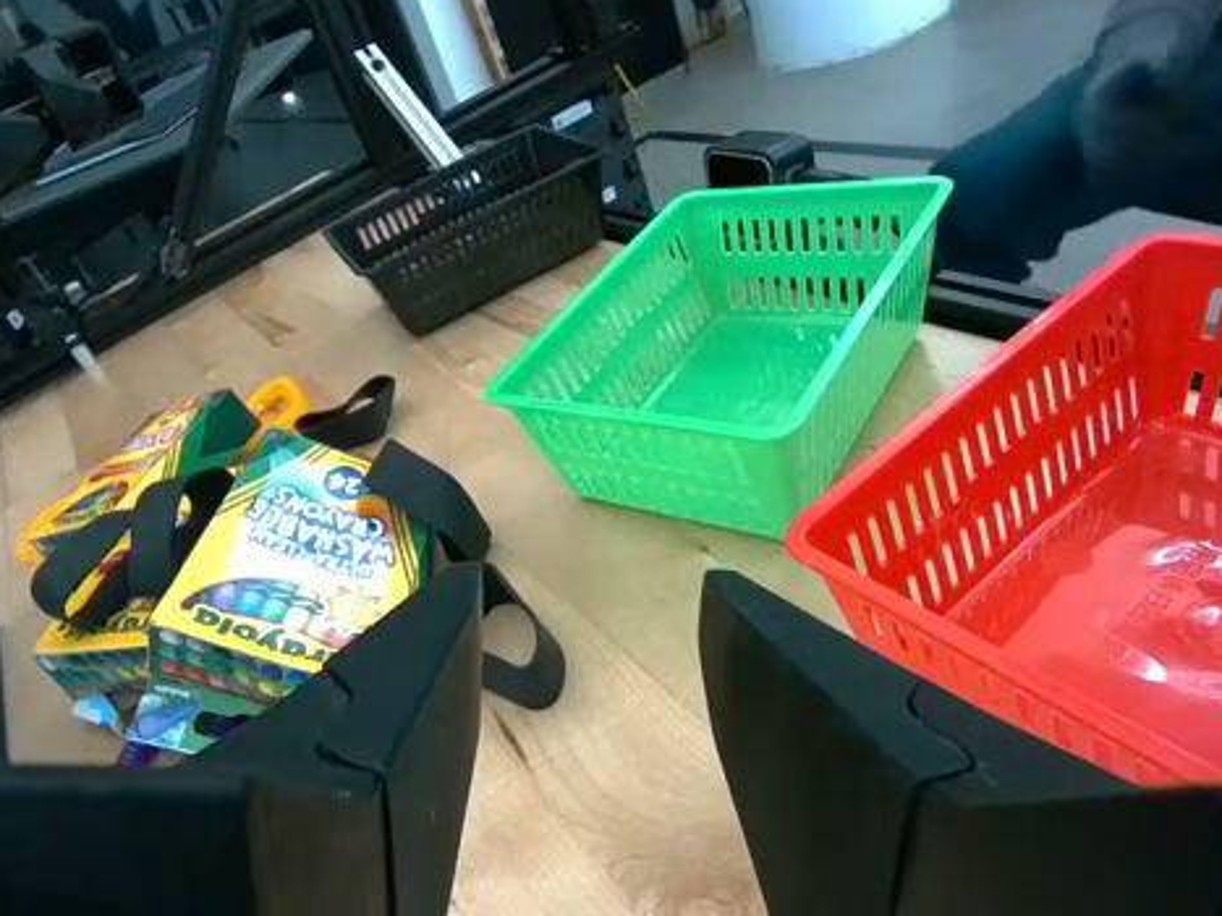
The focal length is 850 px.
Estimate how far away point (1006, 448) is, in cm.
25.3
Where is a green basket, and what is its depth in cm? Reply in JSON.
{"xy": [692, 391], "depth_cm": 40.4}
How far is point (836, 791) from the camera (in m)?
0.071
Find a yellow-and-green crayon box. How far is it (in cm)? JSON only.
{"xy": [315, 553], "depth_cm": 30.1}
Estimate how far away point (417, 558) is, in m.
0.314
